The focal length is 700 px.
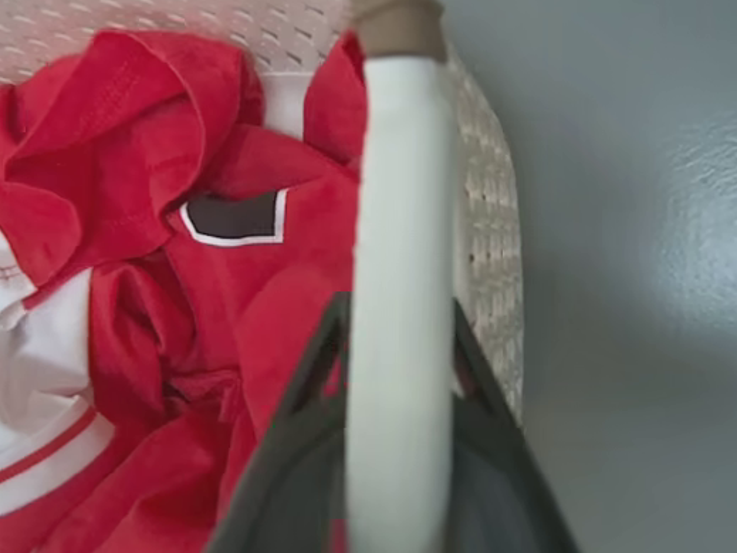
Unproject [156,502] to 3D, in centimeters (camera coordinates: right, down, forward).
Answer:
(-5.7, 6.1, 18.8)

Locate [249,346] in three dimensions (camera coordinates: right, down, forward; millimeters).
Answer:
(-35, 20, 203)

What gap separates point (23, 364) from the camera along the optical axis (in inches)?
8.47

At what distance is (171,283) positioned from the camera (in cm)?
22.7

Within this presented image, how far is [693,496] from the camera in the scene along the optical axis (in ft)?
0.71

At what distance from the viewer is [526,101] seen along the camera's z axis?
0.743 ft

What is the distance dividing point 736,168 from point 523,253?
0.07 m

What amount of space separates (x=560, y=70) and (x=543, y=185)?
37 mm

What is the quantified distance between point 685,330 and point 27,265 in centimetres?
21.0

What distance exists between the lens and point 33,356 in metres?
0.22

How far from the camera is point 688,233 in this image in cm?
21.1

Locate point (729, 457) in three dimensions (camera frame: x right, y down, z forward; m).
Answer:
(0.109, 0.055, 0.211)

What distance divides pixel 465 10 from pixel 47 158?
0.15m

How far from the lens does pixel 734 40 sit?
0.20 m

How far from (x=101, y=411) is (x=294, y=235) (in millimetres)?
81

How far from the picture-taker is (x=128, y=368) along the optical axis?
220 mm

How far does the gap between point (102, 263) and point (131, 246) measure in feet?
0.03

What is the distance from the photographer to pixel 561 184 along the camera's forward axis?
0.735ft
